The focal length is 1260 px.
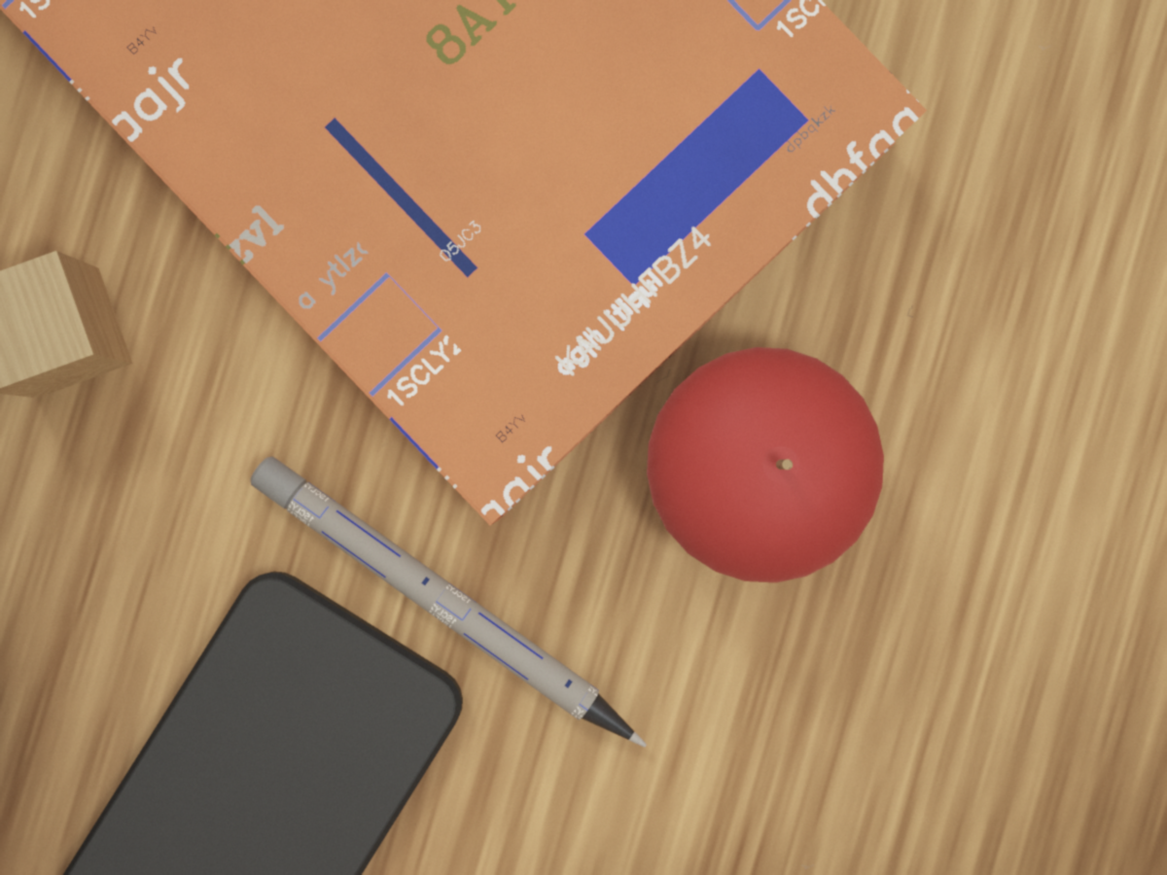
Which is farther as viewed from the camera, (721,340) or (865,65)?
(721,340)

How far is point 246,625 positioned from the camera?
362mm

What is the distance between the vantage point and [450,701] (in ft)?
1.19

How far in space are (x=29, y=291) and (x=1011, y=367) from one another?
10.97 inches

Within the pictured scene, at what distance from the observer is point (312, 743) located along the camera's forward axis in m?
0.36

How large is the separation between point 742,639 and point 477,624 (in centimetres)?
7.8

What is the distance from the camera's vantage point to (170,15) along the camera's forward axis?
0.34 m

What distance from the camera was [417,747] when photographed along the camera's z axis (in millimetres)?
361

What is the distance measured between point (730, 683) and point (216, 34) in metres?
0.23

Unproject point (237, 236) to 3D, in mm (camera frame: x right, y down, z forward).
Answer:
(-93, -54, 338)

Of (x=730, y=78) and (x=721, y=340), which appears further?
(x=721, y=340)

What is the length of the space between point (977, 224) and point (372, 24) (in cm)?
18.3

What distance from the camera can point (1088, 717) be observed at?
37.0 cm

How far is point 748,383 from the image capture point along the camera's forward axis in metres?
0.32

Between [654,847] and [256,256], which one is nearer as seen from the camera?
[256,256]

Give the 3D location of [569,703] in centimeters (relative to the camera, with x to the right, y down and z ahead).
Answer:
(-0.4, 7.6, 36.0)

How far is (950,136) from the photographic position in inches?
14.70
